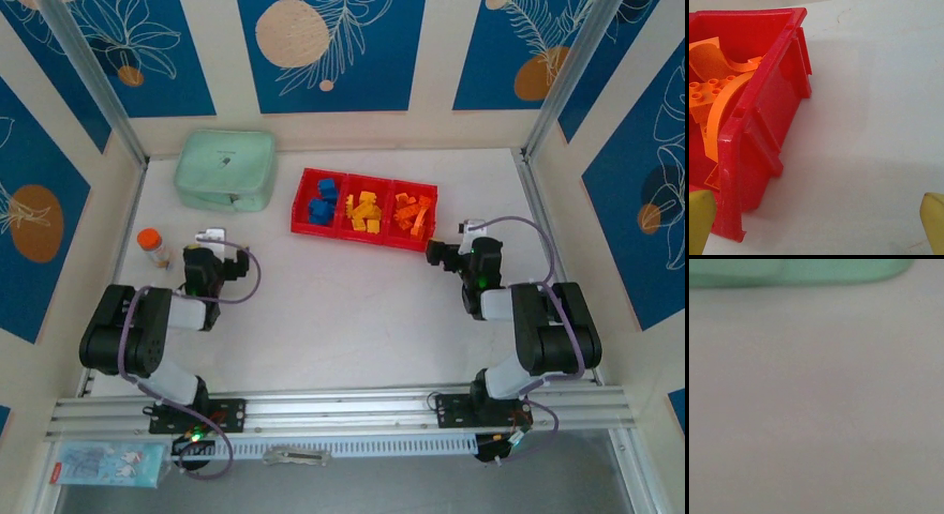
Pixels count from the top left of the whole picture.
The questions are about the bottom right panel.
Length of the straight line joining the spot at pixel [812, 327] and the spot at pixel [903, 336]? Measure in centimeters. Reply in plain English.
roughly 5 cm
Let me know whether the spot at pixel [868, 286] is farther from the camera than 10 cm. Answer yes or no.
yes
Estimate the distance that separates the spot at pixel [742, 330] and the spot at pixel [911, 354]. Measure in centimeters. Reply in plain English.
About 9 cm, straight-line.
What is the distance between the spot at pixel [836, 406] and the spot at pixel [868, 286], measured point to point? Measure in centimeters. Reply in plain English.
8 cm
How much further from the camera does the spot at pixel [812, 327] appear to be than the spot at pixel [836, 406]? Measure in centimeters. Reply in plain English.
Around 3 cm, I think.
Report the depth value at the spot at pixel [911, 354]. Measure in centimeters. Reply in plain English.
The spot at pixel [911, 354] sits about 20 cm away.
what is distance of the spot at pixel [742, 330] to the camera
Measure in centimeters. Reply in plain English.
It's about 21 cm away.
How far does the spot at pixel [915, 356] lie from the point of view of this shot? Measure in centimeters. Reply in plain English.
Somewhere near 20 cm.
